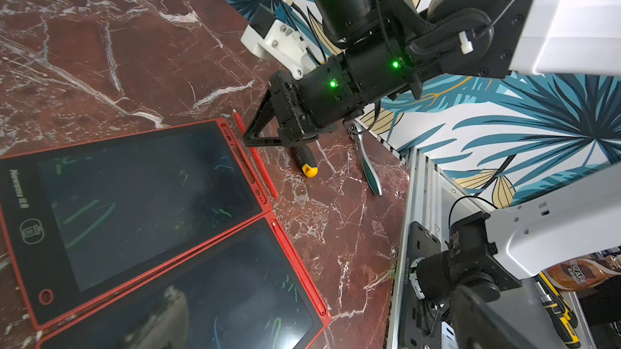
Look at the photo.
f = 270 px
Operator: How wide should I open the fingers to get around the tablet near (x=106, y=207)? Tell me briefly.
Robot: Roughly 14.2 centimetres.
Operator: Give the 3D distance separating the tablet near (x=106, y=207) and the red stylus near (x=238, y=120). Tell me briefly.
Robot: Best guess: 19.3 centimetres.
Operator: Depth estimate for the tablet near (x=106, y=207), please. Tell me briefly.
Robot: Its depth is about 25.7 centimetres.
